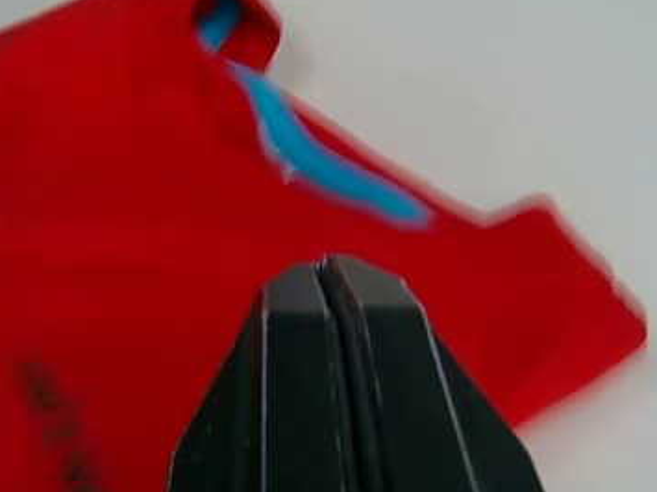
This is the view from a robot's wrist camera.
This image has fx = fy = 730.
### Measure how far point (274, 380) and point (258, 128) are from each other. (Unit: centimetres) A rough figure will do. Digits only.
13

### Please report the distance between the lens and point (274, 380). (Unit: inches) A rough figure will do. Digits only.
3

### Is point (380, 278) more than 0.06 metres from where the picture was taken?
Yes.

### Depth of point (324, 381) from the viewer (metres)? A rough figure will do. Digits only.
0.07

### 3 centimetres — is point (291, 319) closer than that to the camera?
No.

